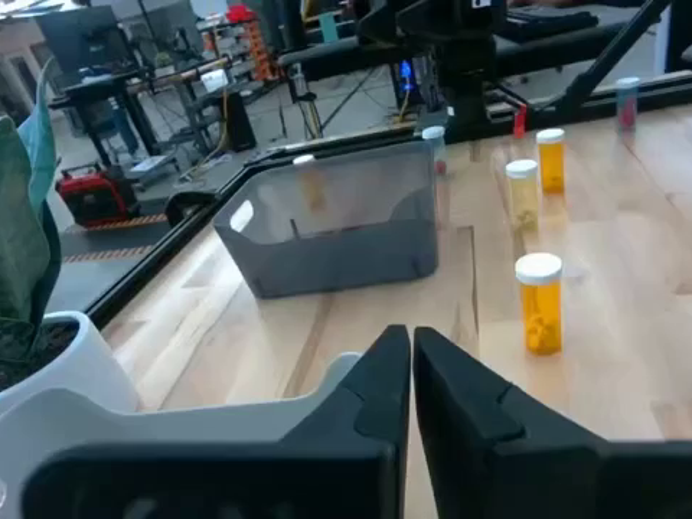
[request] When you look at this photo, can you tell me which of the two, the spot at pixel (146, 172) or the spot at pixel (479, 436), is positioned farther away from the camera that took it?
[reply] the spot at pixel (146, 172)
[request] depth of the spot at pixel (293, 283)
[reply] 47.3 cm
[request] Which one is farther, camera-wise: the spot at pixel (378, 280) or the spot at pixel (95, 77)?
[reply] the spot at pixel (95, 77)
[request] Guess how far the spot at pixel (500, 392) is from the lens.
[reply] 7.0 cm
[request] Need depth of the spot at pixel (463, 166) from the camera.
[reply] 65.5 cm
